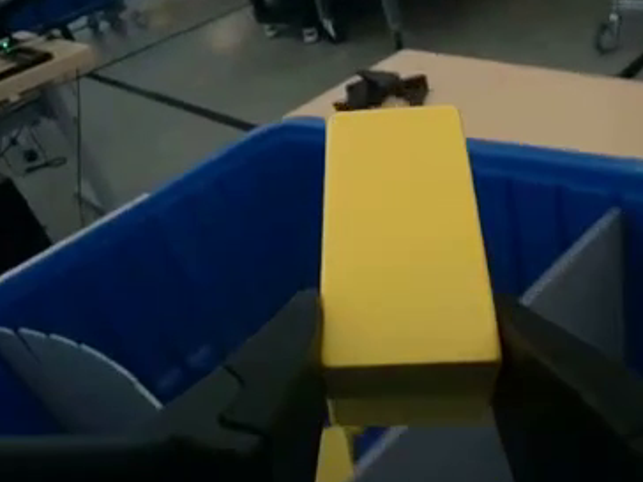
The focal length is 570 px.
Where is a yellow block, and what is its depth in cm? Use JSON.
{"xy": [396, 242], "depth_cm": 10.2}
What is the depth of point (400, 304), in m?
0.094
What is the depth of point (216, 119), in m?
2.866
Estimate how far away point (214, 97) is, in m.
3.113
